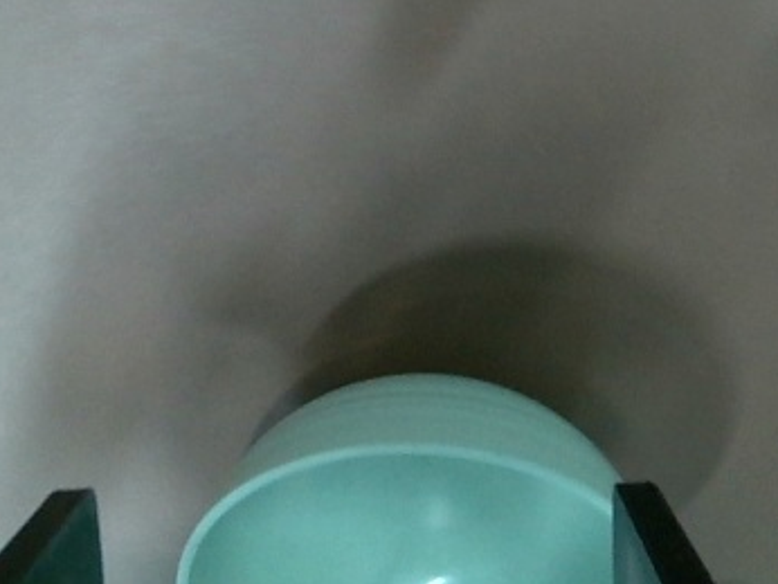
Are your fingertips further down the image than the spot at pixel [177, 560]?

no

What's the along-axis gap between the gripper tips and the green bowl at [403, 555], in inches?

around 4.2 in

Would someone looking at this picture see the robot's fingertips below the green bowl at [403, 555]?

no

